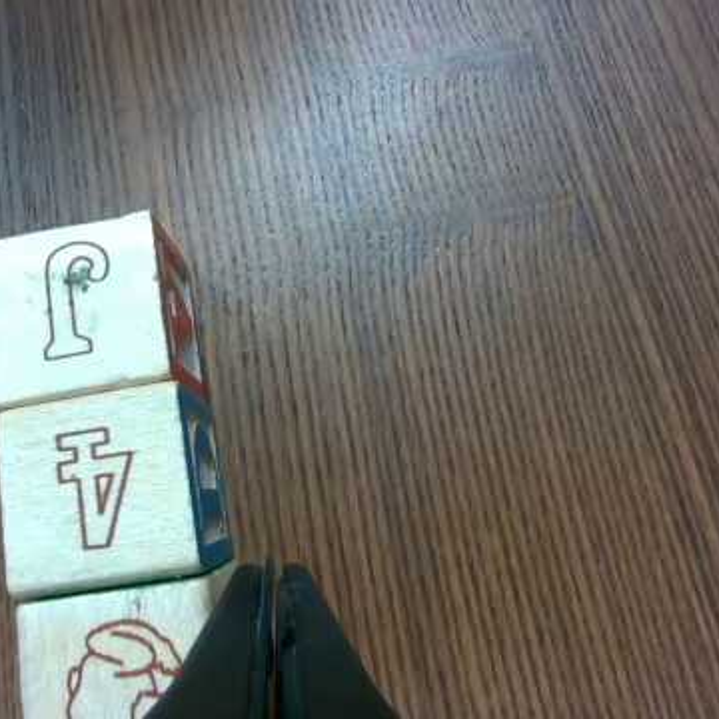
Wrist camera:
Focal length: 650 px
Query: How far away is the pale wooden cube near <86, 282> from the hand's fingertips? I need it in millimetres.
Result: Approx. 57 mm.
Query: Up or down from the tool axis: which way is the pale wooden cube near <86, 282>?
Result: Up.
